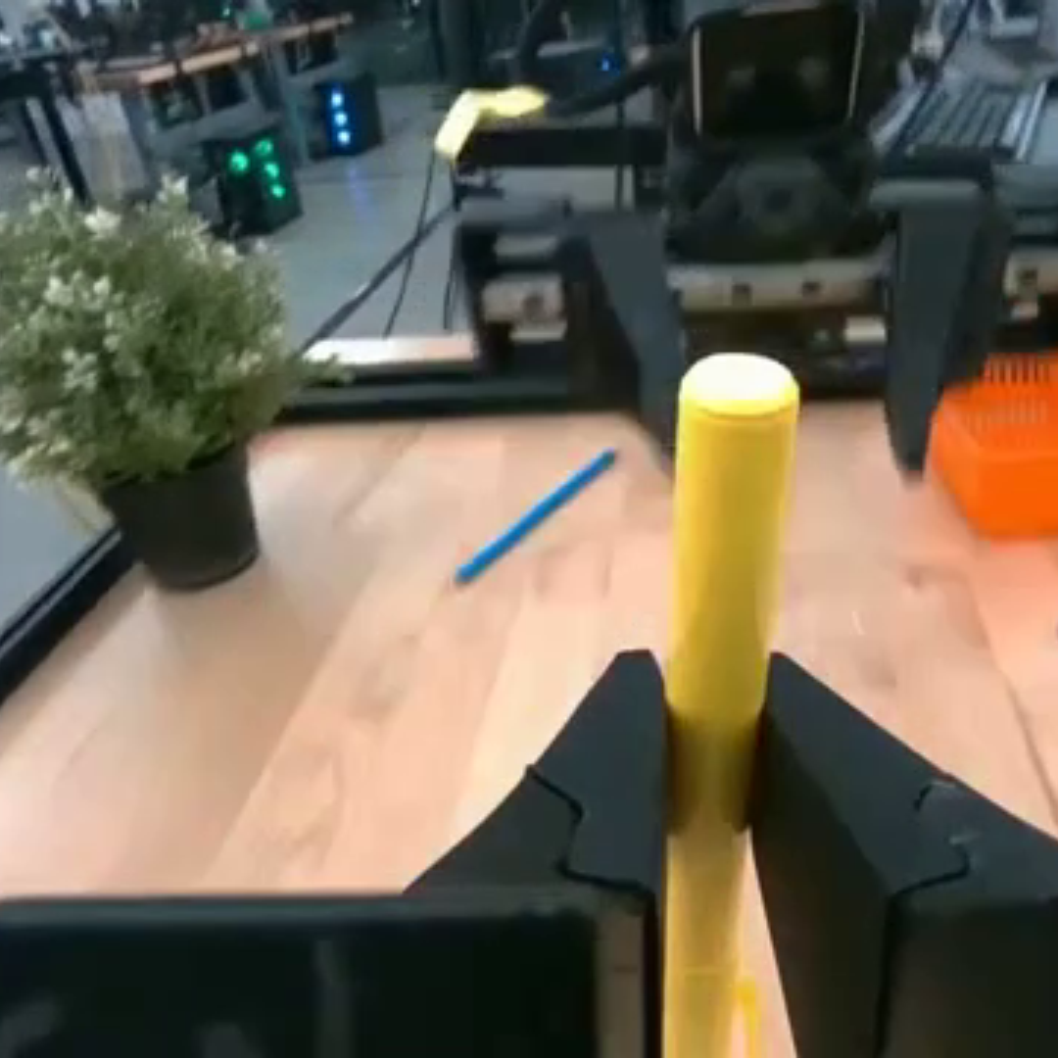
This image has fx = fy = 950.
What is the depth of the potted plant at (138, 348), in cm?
46.4
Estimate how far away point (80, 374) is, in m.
0.431
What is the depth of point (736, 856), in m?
0.096
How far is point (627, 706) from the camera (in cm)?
8.9
